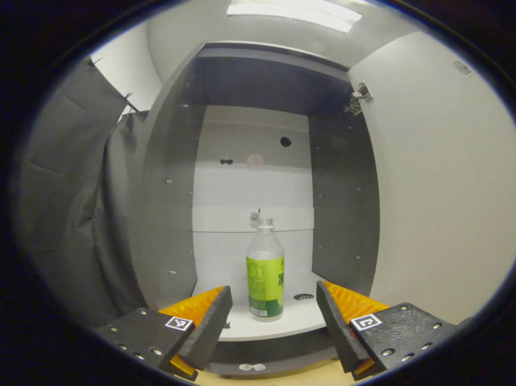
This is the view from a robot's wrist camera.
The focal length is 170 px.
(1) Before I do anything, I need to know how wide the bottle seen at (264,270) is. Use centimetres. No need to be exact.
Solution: Roughly 6 cm.
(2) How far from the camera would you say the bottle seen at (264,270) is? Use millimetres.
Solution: Roughly 237 mm from the viewpoint.
